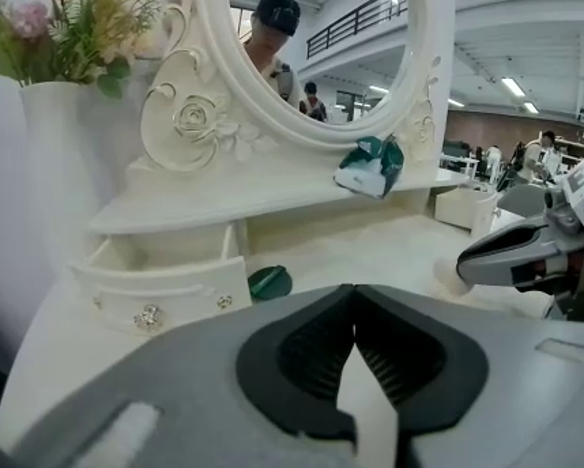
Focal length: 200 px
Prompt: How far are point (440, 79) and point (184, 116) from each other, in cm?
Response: 62.8 centimeters

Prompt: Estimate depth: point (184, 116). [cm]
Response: 25.9 centimeters

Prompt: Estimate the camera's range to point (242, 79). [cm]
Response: 25.8 centimeters

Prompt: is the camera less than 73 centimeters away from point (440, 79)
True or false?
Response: True

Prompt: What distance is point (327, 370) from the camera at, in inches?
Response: 3.6 inches

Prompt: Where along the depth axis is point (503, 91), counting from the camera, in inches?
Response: 79.6 inches

